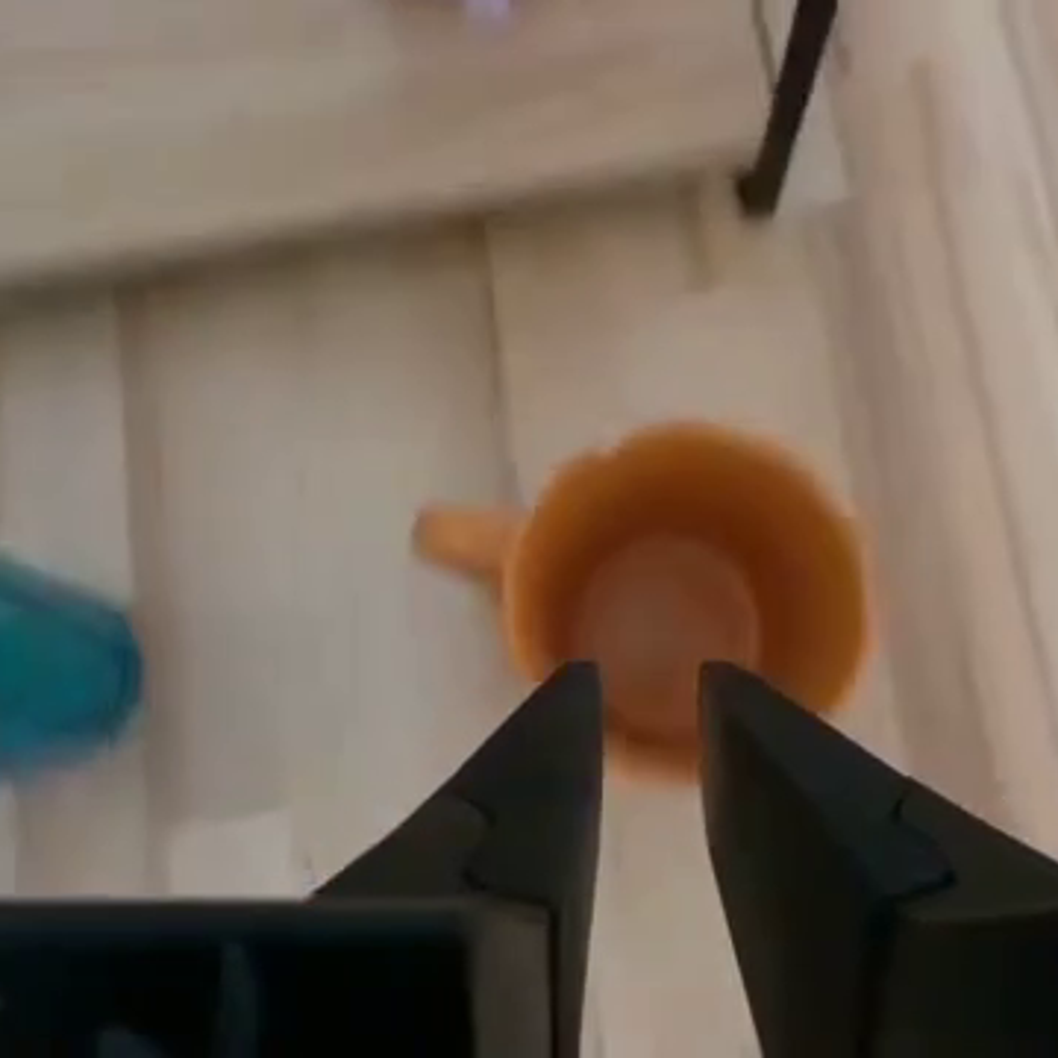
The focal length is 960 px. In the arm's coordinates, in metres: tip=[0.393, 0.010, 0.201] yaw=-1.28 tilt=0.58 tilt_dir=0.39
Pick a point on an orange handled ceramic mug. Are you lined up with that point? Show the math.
Orange handled ceramic mug: pixel (674, 562)
Where the gripper would land: (645, 731)
Error right in the picture ≈ 0.010 m
Error up in the picture ≈ 0.054 m
Picture right, in the arm's axes = (cos(yaw), sin(yaw)) = (cos(-1.28), sin(-1.28)) = (0.287, -0.958)
Picture up, in the arm's axes = (-sin(yaw), cos(yaw)) = (0.958, 0.287)
Move = error right × picture right + error up × picture up = 0.010 × (0.287, -0.958) + 0.054 × (0.958, 0.287) = (0.055, 0.006) m
New position = tip + move = (0.393, 0.010) + (0.055, 0.006) = (0.448, 0.016) m
Distance to move = √(0.055² + 0.006²) = 0.055 m
Lined up (within 0.02 m)? 0.055 ≥ 0.02, so no
